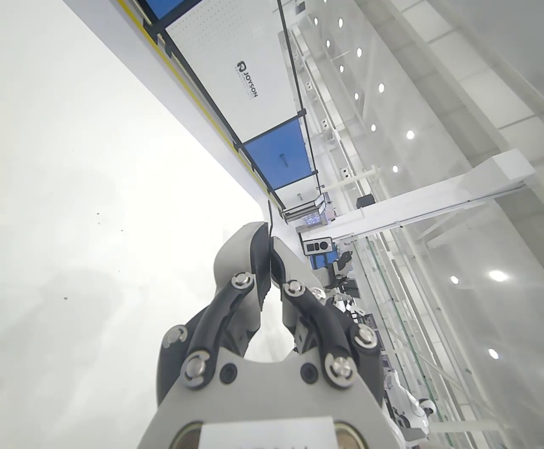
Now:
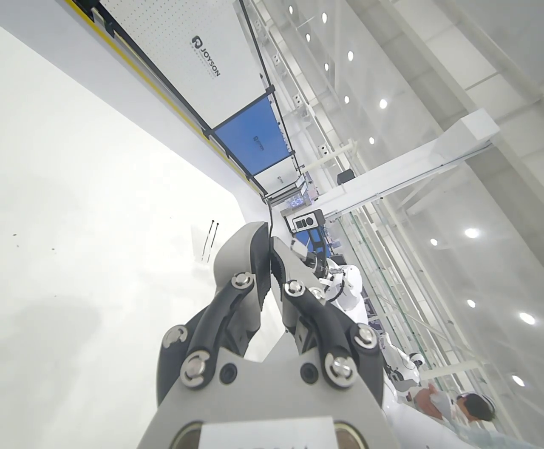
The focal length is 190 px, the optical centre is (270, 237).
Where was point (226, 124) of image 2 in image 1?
[256, 140]
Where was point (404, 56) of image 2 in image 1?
[436, 92]
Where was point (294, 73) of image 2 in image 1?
[324, 99]
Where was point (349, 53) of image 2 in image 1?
[380, 85]
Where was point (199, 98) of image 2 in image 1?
[235, 115]
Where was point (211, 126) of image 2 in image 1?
[242, 141]
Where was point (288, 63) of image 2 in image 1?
[319, 90]
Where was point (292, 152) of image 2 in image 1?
[315, 171]
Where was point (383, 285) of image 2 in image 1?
[395, 319]
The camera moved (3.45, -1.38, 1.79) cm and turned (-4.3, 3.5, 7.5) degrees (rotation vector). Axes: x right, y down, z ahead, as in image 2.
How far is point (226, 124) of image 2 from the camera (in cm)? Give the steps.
Same point in image 1: (256, 140)
Lens distortion: small
With the camera's turn undone = (256, 140) rotated by (4.3, -3.5, -7.5) degrees = (229, 124)
Disparity in x = 229 − 226 = 3 px, too small to triangulate
Estimated depth ≈ 241.3 cm
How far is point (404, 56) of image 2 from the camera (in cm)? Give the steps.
Same point in image 1: (436, 92)
Lens distortion: small
With the camera's turn undone = (436, 92) rotated by (4.3, -3.5, -7.5) degrees = (405, 55)
Disparity in x = 405 − 404 = 1 px, too small to triangulate
Estimated depth ≈ 329.4 cm
